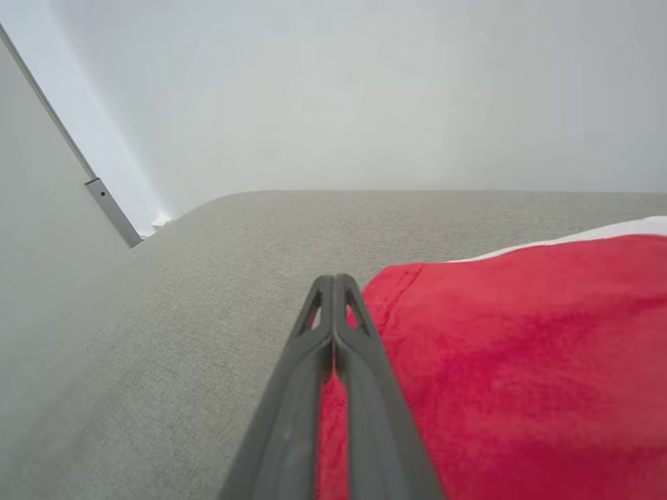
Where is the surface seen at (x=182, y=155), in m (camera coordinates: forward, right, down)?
(0.920, -0.394, -0.245)

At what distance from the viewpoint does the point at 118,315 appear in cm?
35.0

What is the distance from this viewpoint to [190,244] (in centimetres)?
45.4

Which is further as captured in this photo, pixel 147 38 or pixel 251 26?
pixel 147 38

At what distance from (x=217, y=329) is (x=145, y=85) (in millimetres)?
812

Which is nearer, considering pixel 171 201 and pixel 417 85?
pixel 417 85

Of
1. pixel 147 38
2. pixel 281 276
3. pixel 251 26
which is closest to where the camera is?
pixel 281 276

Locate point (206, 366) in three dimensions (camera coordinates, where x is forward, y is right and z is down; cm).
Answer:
(23.4, -8.9, 8.1)

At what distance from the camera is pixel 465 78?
0.463 meters

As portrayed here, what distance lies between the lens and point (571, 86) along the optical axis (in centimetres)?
40.2

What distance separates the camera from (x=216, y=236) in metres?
0.441

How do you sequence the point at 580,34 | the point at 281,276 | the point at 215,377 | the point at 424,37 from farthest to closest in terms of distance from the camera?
1. the point at 424,37
2. the point at 580,34
3. the point at 281,276
4. the point at 215,377

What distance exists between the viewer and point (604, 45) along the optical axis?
1.204 feet

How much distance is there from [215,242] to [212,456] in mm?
291

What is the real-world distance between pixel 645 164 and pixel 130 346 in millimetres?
591

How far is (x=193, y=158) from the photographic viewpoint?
0.899 meters

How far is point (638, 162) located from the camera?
0.398m

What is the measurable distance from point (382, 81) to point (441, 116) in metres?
0.105

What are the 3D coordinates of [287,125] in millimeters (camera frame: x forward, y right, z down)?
(673, -87, -237)

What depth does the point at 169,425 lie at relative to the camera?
204 mm

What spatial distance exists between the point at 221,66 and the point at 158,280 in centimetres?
48.6

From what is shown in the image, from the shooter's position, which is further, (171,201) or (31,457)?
(171,201)

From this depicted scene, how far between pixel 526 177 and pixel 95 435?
0.555m
